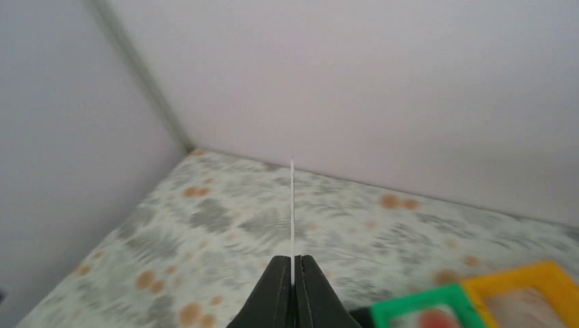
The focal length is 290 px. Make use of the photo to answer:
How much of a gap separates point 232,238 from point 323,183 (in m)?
0.234

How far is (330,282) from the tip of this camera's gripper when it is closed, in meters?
0.447

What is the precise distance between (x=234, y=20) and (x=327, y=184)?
0.382m

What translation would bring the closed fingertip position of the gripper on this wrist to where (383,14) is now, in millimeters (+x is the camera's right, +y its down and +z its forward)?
(120, -235, 289)

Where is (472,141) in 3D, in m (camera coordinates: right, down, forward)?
(0.283, -0.040, 0.451)

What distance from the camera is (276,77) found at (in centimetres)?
55.5

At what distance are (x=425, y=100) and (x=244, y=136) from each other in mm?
450

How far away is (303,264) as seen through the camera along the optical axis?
83mm

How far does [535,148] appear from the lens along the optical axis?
1.353 feet

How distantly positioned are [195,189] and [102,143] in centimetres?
24.8

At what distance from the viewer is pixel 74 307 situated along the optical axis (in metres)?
0.593

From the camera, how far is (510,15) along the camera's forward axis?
12.67 inches

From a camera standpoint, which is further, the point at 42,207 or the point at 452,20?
the point at 42,207

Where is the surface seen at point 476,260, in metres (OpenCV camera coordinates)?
(0.302, 0.151, 0.471)

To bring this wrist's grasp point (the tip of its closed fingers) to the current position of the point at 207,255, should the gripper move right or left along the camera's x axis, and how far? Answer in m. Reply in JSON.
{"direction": "left", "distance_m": 0.175}

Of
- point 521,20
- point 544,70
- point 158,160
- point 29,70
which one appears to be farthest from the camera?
point 158,160

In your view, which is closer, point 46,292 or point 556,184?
point 556,184

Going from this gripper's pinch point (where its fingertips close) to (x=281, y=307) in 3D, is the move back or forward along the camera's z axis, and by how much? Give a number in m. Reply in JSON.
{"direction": "back", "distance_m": 0.030}

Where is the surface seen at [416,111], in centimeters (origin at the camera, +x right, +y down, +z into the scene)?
(20.0, -8.7, 46.3)

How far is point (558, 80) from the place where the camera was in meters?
0.343

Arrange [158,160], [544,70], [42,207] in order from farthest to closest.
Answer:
[158,160] > [42,207] > [544,70]

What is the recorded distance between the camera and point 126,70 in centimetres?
73.0

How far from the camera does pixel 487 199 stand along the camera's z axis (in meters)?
0.518

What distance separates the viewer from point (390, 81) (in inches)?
17.64

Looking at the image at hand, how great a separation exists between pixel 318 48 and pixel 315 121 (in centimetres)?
15.5

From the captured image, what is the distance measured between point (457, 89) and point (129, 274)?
0.703 metres
